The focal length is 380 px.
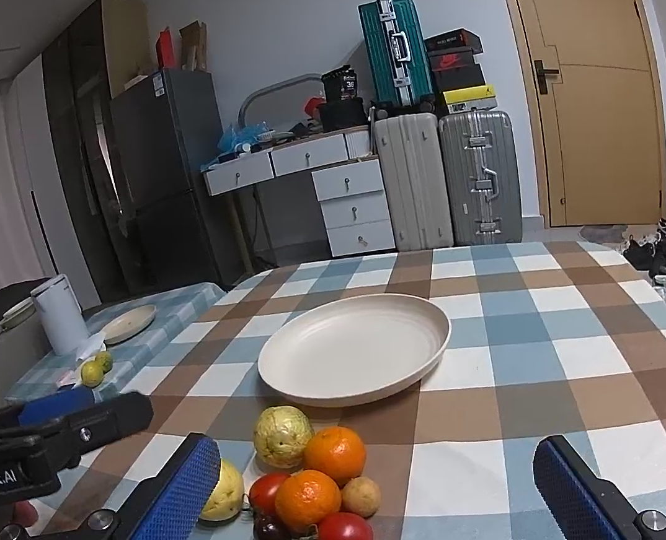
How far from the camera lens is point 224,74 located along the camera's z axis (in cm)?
246.2

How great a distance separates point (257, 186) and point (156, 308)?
165.1 centimetres

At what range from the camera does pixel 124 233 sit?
2635mm

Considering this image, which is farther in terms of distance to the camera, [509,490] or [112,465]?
[112,465]

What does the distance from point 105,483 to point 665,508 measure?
1.523 feet

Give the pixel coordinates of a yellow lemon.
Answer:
[226, 492]

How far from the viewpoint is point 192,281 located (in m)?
2.49

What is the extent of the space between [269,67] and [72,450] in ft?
9.01

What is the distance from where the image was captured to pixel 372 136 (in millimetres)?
1912

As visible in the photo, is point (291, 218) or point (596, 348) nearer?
point (596, 348)

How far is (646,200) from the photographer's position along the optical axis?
6.543 feet

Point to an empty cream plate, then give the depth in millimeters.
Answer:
[353, 349], 406 millimeters

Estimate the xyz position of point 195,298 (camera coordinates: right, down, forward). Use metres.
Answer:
(-0.414, 0.072, 1.089)

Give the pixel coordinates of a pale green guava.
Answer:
(282, 436)

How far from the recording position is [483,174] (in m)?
1.75

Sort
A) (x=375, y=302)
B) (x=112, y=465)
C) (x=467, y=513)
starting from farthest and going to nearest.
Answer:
(x=375, y=302) → (x=112, y=465) → (x=467, y=513)

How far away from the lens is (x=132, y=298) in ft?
9.29

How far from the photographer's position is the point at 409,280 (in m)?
0.57

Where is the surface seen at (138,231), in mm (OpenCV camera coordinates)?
(-1451, -337, 2583)

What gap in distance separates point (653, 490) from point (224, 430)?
36.0 cm
